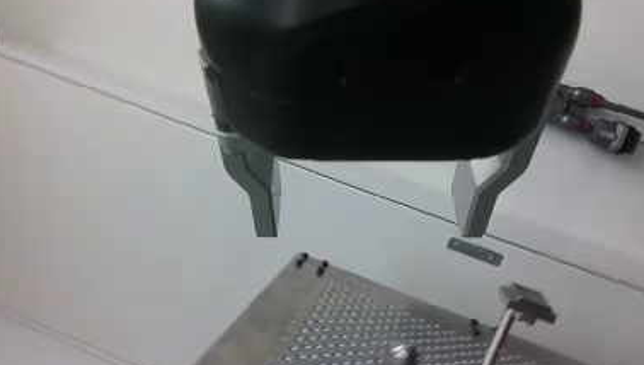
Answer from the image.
Q1. I want to know how far the point at (154, 275) is from the clamp-headed post at pixel (523, 306). I need it in meters. Just the number.
A1. 1.05

Q2. How far back from the lens is the point at (638, 176) (meters)? Just the number.
A2. 1.27

Q3. What's the camera's distance to the clamp-headed post at pixel (523, 306) (meters)? Just the number.
A3. 0.47

Q4. Tell me the distance between the camera and the point at (600, 324). I need it in meters. Just the number.
A4. 1.10

Q5. Say the depth of the point at (341, 186). I need it in meters. Just the number.
A5. 1.17

Q6. Please report how much more distance separates the camera from the point at (215, 237) than from the point at (547, 309). I need it in meters. Just the number.
A6. 0.79

